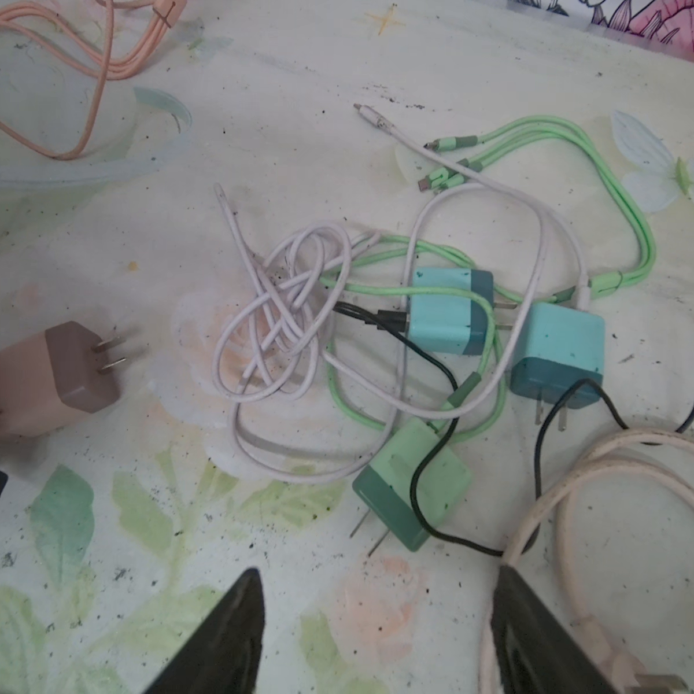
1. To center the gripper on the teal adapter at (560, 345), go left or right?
right
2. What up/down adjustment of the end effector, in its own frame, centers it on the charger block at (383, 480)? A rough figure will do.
4 cm down
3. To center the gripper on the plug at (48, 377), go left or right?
left
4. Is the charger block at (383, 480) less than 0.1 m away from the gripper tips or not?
yes
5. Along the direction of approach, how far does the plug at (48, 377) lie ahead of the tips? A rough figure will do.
11 cm
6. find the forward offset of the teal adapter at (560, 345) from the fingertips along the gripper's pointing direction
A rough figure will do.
12 cm
